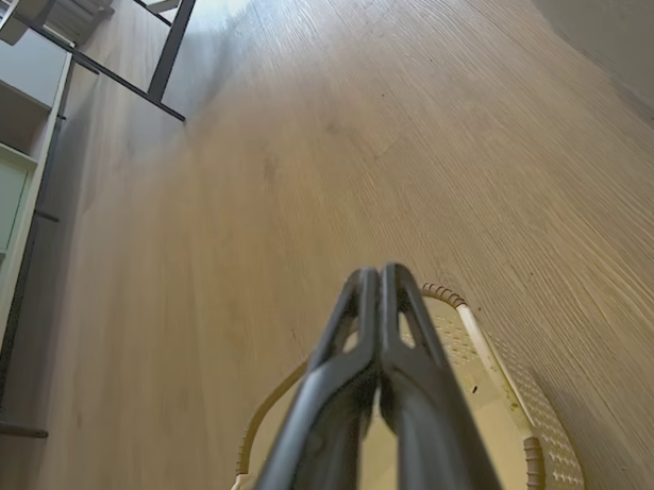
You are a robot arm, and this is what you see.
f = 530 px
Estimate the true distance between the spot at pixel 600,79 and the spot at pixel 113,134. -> 69.6 in
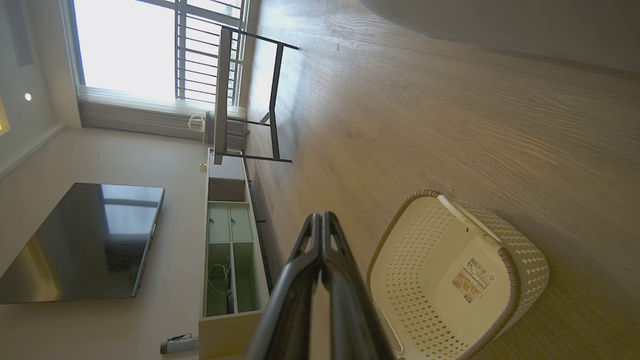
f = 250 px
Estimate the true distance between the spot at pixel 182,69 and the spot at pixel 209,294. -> 112.2 in
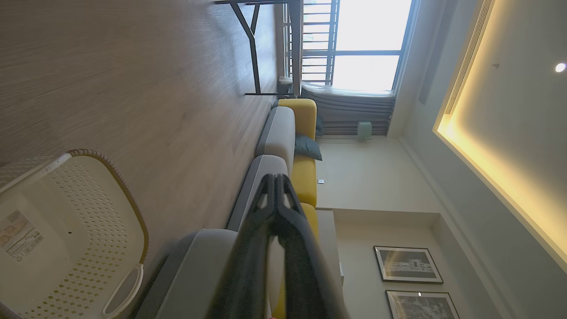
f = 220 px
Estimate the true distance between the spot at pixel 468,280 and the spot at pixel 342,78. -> 121.0 in
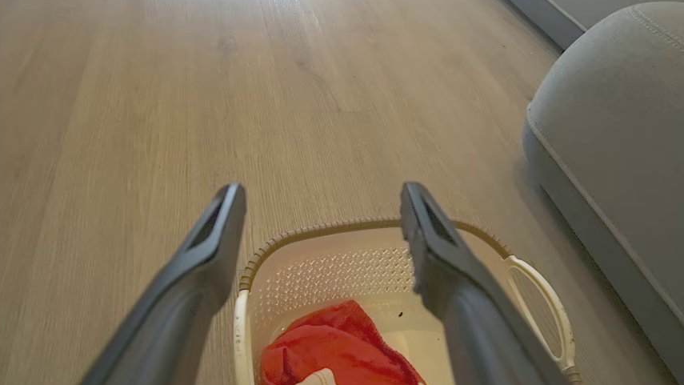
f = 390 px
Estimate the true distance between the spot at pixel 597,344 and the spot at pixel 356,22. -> 33.1 in
